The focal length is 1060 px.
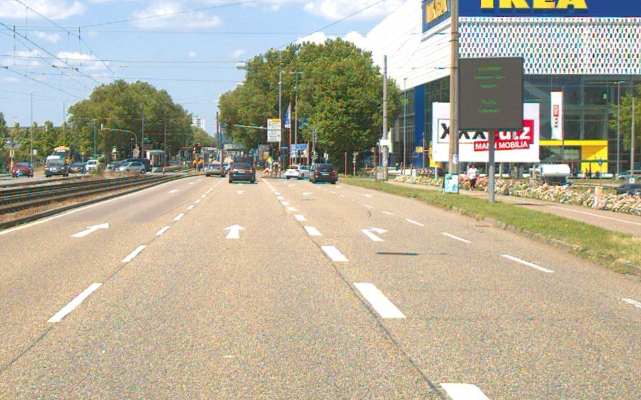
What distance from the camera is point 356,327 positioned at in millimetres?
9843

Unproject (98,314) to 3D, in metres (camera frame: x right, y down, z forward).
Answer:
(-2.19, 1.08, 10.40)

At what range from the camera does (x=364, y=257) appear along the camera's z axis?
55.6 feet

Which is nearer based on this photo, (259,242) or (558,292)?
(558,292)

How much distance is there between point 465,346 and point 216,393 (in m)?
2.61

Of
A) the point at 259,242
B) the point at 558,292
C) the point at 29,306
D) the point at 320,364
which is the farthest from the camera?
the point at 259,242

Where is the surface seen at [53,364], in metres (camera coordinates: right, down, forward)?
(-1.98, 1.16, 7.81)

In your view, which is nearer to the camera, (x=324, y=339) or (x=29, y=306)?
(x=324, y=339)

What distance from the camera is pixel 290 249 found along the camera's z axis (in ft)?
59.7

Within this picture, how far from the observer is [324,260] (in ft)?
53.2

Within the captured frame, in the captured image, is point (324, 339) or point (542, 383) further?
point (324, 339)

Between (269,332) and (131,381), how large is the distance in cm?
234

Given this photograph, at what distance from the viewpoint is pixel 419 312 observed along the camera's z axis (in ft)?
35.5

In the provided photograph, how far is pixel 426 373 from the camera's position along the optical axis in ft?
25.3

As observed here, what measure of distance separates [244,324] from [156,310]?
127cm

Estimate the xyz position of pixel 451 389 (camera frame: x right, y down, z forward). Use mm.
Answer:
(858, 1188, 7069)

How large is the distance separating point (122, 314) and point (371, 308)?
2547 mm

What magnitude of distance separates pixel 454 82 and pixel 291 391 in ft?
148

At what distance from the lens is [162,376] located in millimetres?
7442

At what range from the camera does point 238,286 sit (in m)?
12.9

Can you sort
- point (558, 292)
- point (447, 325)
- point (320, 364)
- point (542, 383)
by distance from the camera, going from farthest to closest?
point (558, 292)
point (447, 325)
point (320, 364)
point (542, 383)

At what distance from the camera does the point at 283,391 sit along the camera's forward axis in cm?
699

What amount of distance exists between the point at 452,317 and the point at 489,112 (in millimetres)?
31131
